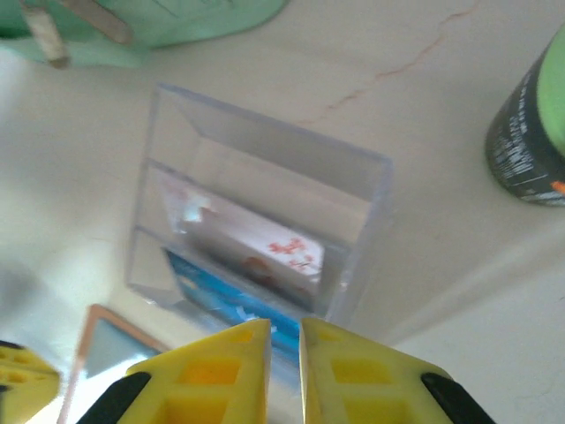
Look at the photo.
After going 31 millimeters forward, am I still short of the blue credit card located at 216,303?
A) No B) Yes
B
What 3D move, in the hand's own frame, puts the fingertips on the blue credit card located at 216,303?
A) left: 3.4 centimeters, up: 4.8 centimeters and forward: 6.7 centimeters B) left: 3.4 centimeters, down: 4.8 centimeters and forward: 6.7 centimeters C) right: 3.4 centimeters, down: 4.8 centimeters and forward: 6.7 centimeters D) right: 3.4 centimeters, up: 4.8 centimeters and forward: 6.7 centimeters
B
